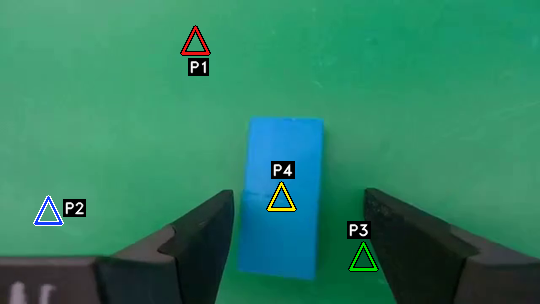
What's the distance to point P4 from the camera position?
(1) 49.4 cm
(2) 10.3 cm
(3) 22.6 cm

2

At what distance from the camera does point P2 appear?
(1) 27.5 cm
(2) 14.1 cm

2

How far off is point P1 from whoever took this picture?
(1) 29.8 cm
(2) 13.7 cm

2

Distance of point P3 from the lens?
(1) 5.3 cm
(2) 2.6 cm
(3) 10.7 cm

3

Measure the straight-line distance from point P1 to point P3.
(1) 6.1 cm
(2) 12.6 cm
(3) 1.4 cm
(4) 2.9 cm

2

